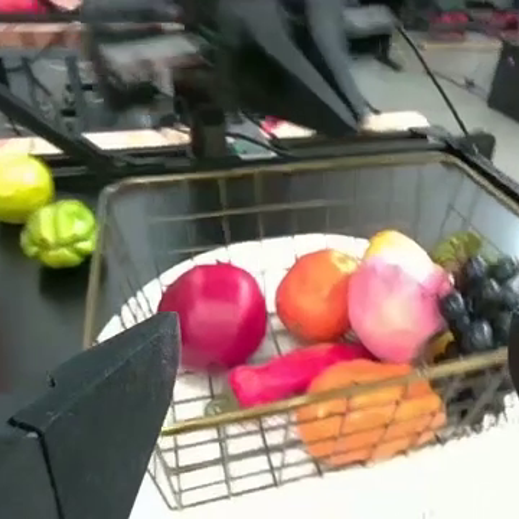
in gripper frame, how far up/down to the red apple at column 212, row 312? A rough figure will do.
Shift 4 inches down.

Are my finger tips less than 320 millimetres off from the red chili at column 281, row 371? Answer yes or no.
yes

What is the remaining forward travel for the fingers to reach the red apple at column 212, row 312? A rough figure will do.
Looks like 7 inches.

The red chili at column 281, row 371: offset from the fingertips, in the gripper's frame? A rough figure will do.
Go 1 inch left, 5 inches down and 7 inches forward.

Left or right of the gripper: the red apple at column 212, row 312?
Looks like left.

